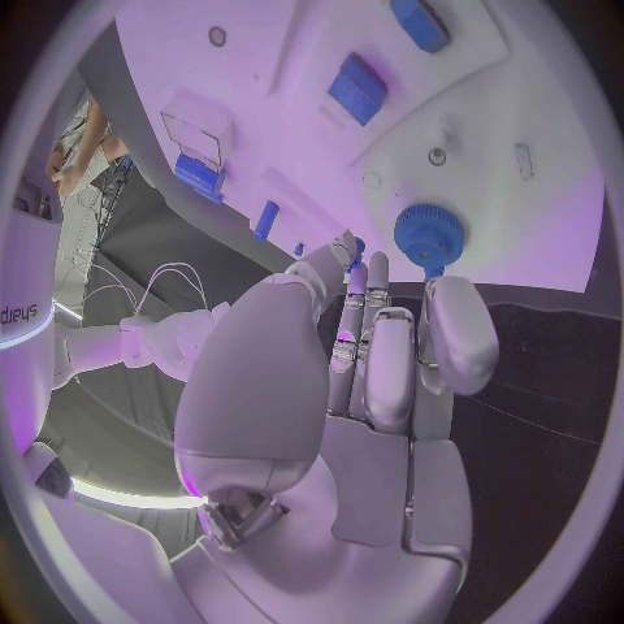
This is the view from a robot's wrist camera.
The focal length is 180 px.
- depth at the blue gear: 12 centimetres
